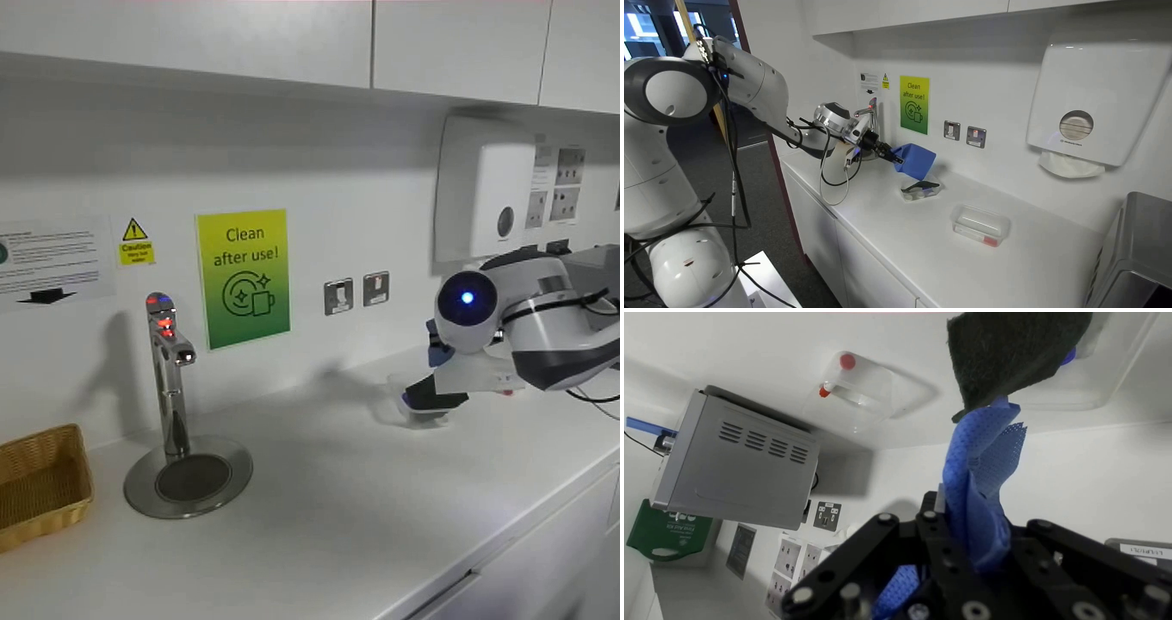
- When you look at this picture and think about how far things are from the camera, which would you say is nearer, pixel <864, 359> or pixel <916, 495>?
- Pixel <864, 359>.
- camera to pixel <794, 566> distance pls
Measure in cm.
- 116.6 cm.
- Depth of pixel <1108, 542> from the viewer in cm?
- 44.6 cm.
